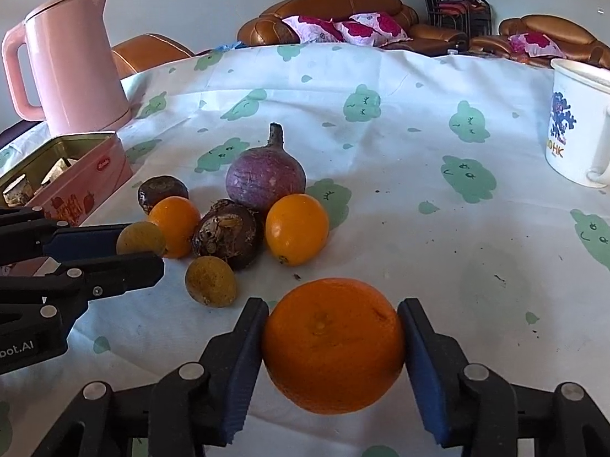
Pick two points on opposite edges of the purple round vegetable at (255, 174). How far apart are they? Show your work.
True size ≈ 4.5 cm
Edge pixels: (226, 190), (291, 156)
Apparent size = √((291 − 226)² + (190 − 156)²) = 73 px
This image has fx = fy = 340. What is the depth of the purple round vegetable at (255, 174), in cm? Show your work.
Distance from the camera = focal length × true size / apparent size = 340 × 4.5 / 73 = 21.0 cm
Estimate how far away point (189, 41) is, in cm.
221.4
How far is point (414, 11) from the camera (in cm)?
322.3
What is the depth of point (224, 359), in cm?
8.2
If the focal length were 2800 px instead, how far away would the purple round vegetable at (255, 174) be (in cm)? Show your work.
Distance from the camera = focal length × true size / apparent size = 2800 × 4.5 / 73 = 172.6 cm
